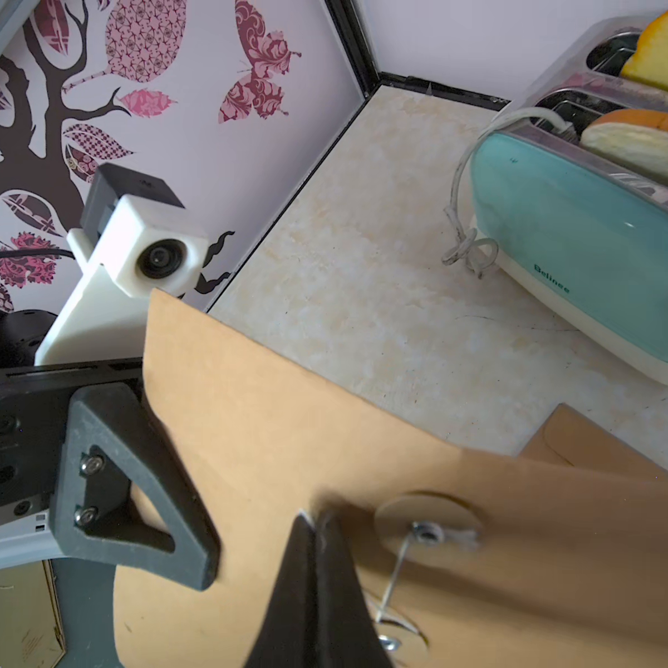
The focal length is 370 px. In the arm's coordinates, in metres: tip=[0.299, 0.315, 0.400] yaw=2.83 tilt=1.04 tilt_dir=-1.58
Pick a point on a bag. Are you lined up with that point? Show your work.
Bag: at (282, 416)
Where the gripper would land if lowered straight down: (479, 541)
Offset right in the image ≈ -0.004 m
Offset up in the image ≈ 0.027 m
Image right, in the arm's axes = (cos(yaw), sin(yaw)) = (cos(2.83), sin(2.83)) = (-0.952, 0.307)
Image up, in the arm's axes = (-sin(yaw), cos(yaw)) = (-0.307, -0.952)
Move = offset right × image right + offset up × image up = -0.004 × (-0.952, 0.307) + 0.027 × (-0.307, -0.952) = (-0.004, -0.027) m
New position = tip + move = (0.299, 0.315) + (-0.004, -0.027) = (0.295, 0.288) m
Length of the move = √((-0.004)² + (-0.027)²) = 0.027 m
Lined up (within 0.02 m)? 0.027 ≥ 0.02, so no
